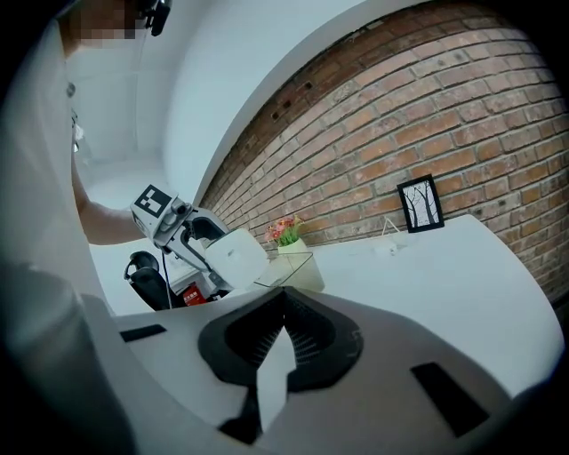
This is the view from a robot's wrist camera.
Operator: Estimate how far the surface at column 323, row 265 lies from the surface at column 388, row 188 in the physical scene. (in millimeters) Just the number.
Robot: 326
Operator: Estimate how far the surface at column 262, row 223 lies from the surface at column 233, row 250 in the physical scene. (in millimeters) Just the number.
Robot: 636
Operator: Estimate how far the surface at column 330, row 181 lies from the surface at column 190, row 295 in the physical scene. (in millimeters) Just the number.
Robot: 2398
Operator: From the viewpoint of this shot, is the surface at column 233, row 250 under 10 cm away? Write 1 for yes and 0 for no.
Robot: 0
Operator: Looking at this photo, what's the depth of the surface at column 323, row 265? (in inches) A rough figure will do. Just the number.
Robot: 17
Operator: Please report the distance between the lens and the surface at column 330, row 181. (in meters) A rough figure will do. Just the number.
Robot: 0.48
